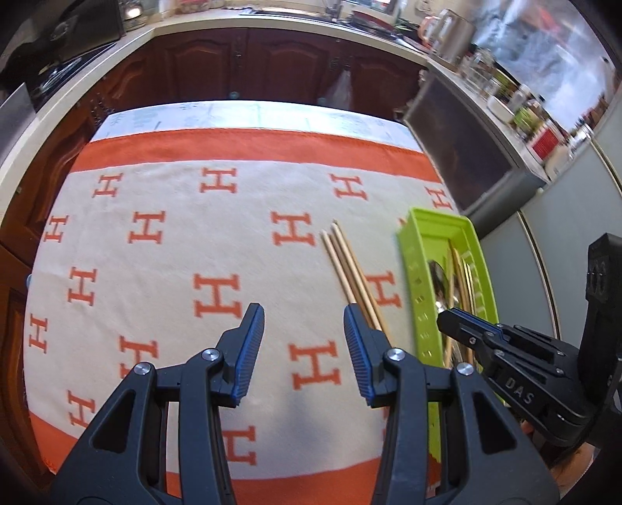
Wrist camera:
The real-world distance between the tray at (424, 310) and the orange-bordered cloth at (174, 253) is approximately 27.4 centimetres.
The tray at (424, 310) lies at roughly 22.7 centimetres from the camera.
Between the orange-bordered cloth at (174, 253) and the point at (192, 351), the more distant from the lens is the orange-bordered cloth at (174, 253).
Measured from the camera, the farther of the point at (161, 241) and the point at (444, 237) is the point at (444, 237).
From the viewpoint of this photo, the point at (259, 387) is 18.8 centimetres away.
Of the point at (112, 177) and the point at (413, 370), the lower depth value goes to the point at (413, 370).
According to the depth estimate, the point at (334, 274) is 25.6 centimetres from the camera.
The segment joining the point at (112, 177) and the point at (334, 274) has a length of 33.7 centimetres.
